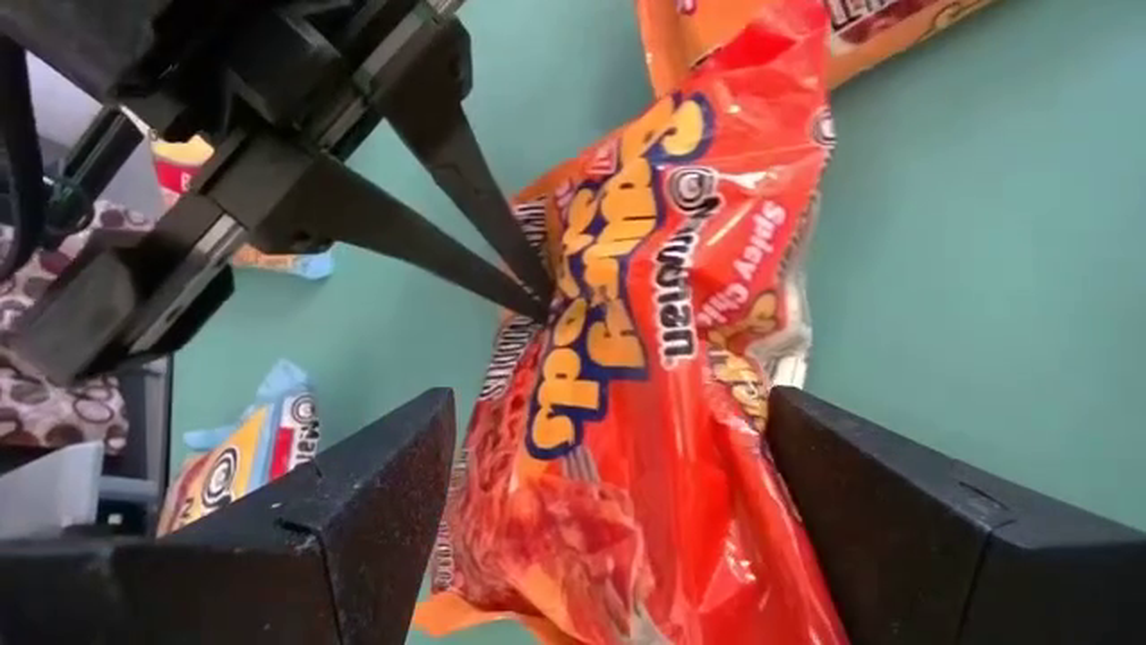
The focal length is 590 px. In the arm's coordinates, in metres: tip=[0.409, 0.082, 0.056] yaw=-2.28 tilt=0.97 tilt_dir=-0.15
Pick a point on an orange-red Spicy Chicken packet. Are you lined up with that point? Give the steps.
Orange-red Spicy Chicken packet: at (622, 538)
Going straight down, the gripper lands at: (628, 422)
Error right in the picture ≈ -0.002 m
Error up in the picture ≈ -0.020 m
Picture right, in the arm's axes = (cos(yaw), sin(yaw)) = (cos(-2.28), sin(-2.28)) = (-0.651, -0.759)
Picture up, in the arm's axes = (-sin(yaw), cos(yaw)) = (0.759, -0.651)
Move = error right × picture right + error up × picture up = -0.002 × (-0.651, -0.759) + (-0.020) × (0.759, -0.651) = (-0.014, 0.015) m
New position = tip + move = (0.409, 0.082) + (-0.014, 0.015) = (0.395, 0.097) m
Length of the move = √((-0.014)² + 0.015²) = 0.021 m
Lined up (within 0.02 m)? 0.021 ≥ 0.02, so no
